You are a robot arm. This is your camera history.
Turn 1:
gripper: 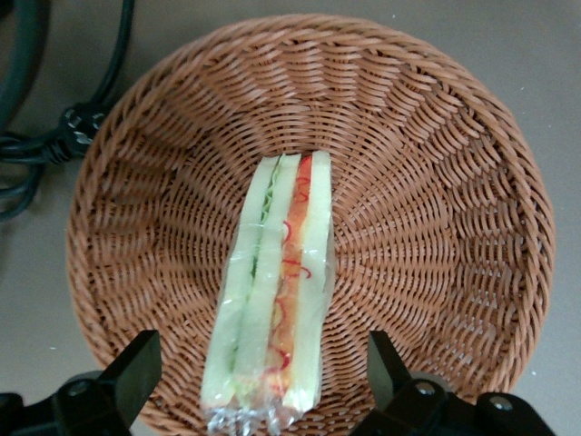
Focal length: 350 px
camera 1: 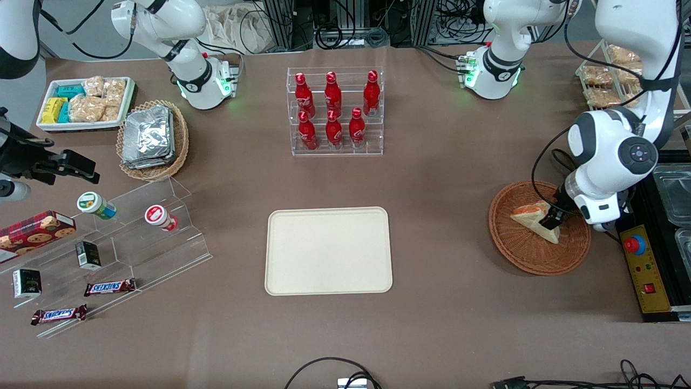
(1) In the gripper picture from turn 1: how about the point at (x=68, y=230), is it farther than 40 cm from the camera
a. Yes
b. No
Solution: b
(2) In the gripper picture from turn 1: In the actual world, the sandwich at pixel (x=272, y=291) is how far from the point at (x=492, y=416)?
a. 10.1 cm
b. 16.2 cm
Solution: a
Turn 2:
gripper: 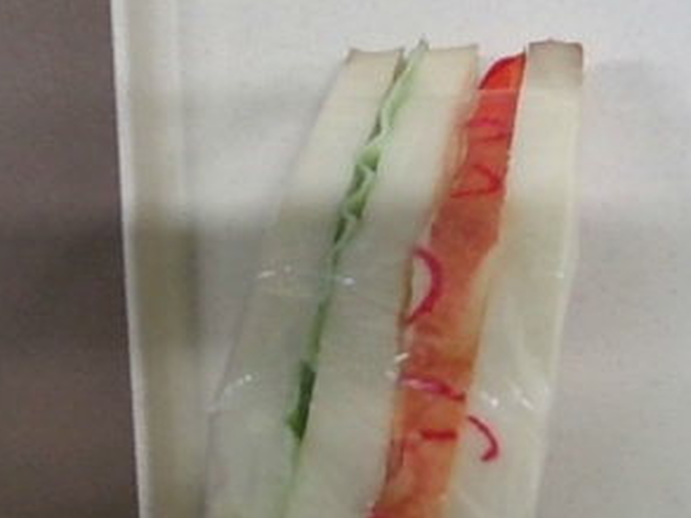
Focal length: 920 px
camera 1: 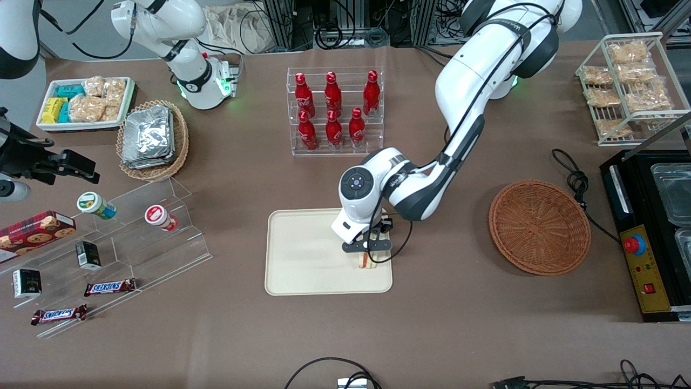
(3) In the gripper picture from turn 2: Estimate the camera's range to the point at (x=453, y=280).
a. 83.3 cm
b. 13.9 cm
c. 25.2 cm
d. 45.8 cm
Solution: b
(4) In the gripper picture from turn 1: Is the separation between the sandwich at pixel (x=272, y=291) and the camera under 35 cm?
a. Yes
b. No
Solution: a
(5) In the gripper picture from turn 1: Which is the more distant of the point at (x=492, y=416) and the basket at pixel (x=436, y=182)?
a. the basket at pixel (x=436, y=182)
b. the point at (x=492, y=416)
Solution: a
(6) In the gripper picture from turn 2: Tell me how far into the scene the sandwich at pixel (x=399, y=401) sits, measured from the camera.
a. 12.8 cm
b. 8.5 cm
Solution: a
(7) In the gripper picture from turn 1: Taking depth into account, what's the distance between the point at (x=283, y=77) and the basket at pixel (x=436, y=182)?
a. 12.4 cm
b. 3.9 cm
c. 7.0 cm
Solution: a
